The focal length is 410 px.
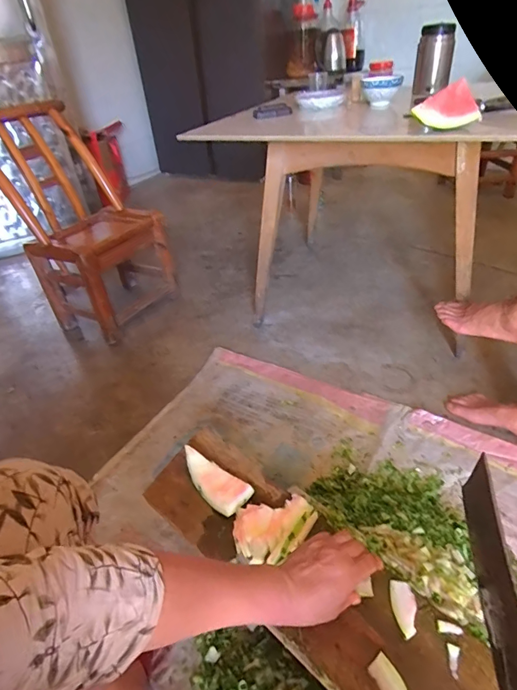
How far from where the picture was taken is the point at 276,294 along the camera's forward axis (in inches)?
61.99

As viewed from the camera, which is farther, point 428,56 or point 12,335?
point 12,335

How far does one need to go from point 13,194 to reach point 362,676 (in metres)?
1.546

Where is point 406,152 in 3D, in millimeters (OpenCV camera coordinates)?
(358, -466, 985)

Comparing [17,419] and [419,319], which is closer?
[17,419]

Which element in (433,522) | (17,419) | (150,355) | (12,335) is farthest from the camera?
(12,335)

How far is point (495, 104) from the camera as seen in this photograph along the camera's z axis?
0.933 meters

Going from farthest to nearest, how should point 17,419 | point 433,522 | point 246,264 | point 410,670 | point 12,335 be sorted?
point 246,264
point 12,335
point 17,419
point 433,522
point 410,670

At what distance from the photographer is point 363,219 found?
2096 mm

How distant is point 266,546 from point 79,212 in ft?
5.051

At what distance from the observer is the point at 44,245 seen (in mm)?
1274

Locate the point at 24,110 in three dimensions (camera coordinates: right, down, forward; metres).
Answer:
(-0.773, -0.775, 1.339)

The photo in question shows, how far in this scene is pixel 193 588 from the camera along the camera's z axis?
0.359 meters

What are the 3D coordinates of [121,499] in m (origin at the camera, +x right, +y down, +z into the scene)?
(-0.298, 0.338, 0.885)

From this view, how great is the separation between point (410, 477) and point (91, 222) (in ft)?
4.344

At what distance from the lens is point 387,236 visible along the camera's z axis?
1.946m

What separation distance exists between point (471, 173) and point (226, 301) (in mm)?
940

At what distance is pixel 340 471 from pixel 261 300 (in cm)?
60.7

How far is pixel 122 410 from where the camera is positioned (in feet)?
3.719

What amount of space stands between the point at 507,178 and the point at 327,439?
2.014 meters

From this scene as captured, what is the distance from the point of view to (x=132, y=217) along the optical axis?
4.623 feet

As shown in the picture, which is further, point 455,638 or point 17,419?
point 17,419

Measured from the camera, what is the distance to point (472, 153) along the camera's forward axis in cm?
93.5
